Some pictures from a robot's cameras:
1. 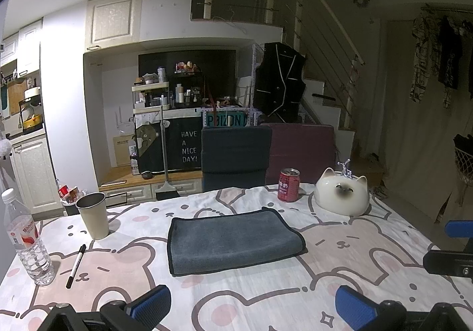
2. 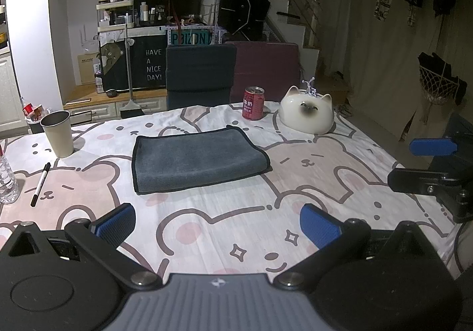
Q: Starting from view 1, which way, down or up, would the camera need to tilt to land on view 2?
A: down
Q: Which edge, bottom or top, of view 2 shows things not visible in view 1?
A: bottom
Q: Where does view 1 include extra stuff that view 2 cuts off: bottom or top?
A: top
